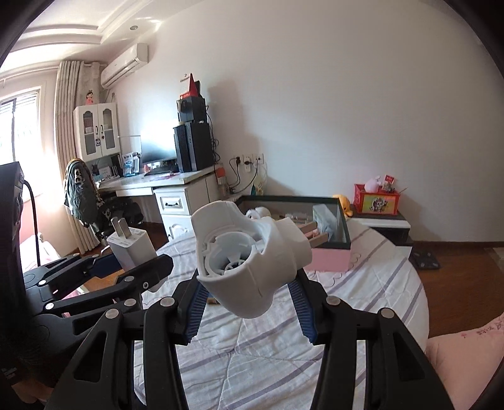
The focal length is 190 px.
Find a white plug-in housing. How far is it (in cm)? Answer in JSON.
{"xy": [237, 238], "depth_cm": 9.7}
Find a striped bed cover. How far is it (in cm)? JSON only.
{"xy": [258, 363], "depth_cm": 17.5}
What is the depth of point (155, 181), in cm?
127.7
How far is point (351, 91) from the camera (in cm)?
108.2
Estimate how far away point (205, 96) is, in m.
1.448
